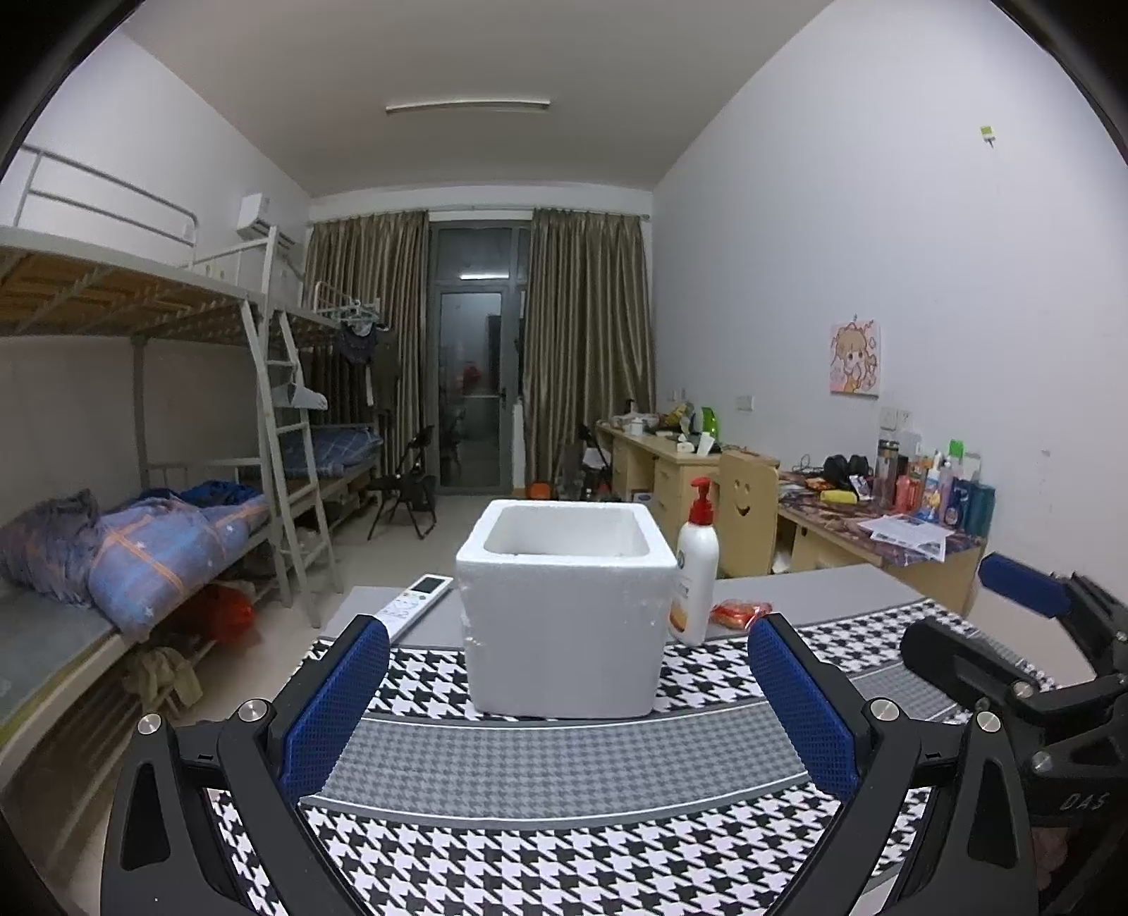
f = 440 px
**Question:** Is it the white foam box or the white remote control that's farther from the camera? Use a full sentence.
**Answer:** Measured from the camera, the farther of the white foam box and the white remote control is the white remote control.

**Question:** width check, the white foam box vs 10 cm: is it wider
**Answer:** yes

